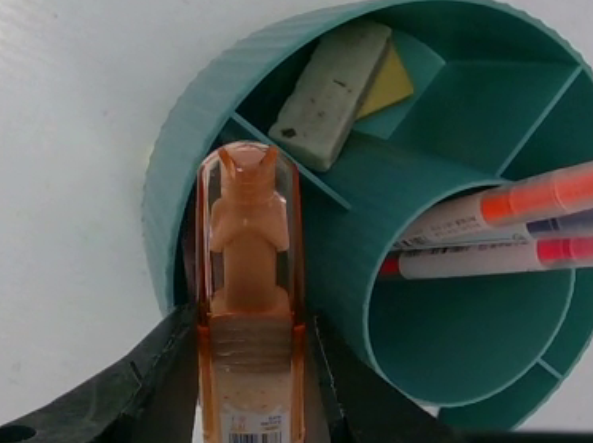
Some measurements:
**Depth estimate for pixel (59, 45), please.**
The image puts pixel (59, 45) at a depth of 21.9 cm.

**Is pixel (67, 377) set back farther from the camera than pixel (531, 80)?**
Yep.

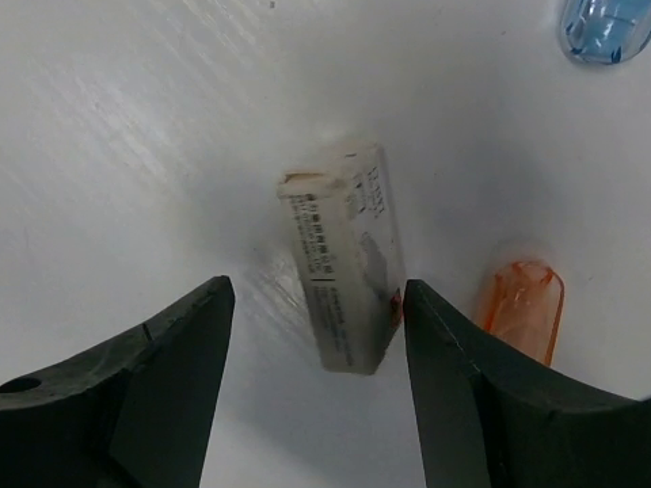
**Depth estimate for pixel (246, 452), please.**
The image puts pixel (246, 452) at a depth of 19.1 cm.

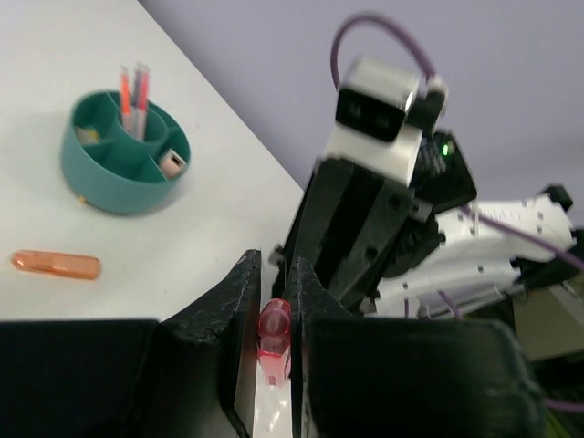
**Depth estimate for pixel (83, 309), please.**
The image puts pixel (83, 309) at a depth of 40.3 cm.

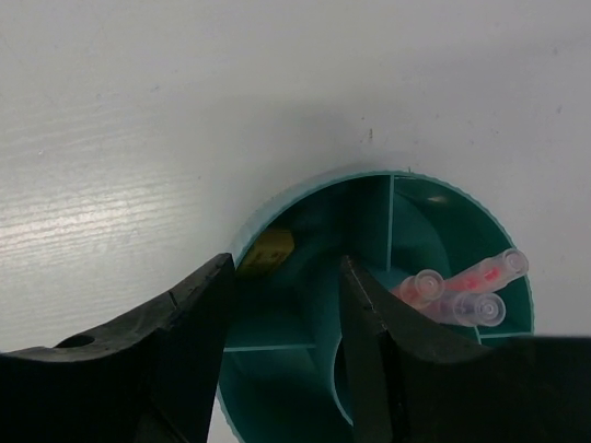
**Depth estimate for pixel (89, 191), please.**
The image puts pixel (89, 191) at a depth of 24.8 cm.

